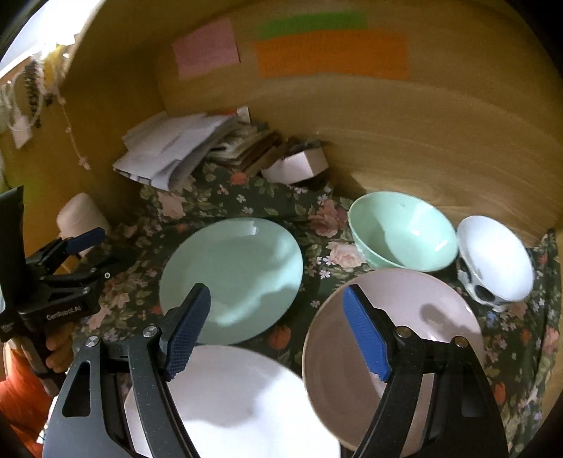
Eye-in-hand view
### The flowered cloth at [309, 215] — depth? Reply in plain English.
The image puts the flowered cloth at [309, 215] at a depth of 277mm.

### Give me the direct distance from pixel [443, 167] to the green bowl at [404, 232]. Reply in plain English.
From pixel [443, 167] to the green bowl at [404, 232] it is 110mm.

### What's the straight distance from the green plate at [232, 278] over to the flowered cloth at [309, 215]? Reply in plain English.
Measured in 3D, the distance from the green plate at [232, 278] to the flowered cloth at [309, 215] is 126mm.

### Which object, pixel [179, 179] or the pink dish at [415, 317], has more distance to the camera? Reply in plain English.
Comparing how far pixel [179, 179] and the pink dish at [415, 317] are from the camera, the farther is pixel [179, 179].

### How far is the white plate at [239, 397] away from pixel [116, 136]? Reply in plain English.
The 3D distance between the white plate at [239, 397] and pixel [116, 136] comes to 462mm.

